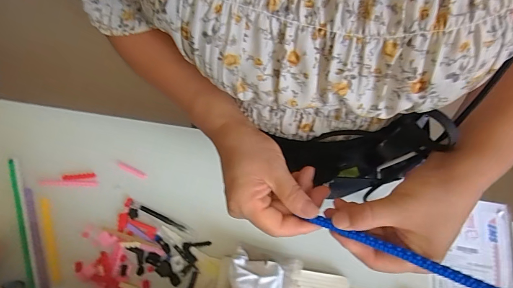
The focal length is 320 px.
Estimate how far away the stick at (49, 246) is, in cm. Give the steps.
Edge pixels: (42, 197), (56, 284)
True size across the view ~ 12.8 cm
Size in the image = sqrt((56 - 42)**2 + (284 - 197)**2) = 88 px
Depth = focal length * true size / size in the image = 320 * 12.8 / 88 = 46.5 cm
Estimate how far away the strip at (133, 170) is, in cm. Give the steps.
Edge pixels: (117, 163), (146, 177)
True size across the view ~ 5.2 cm
Size in the image = sqrt((146 - 117)**2 + (177 - 163)**2) = 32 px
Depth = focal length * true size / size in the image = 320 * 5.2 / 32 = 52.0 cm
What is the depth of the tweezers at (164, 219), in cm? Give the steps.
Edge pixels: (139, 206), (188, 231)
True size across the view ~ 8.2 cm
Size in the image = sqrt((188 - 139)**2 + (231 - 206)**2) = 55 px
Depth = focal length * true size / size in the image = 320 * 8.2 / 55 = 47.7 cm
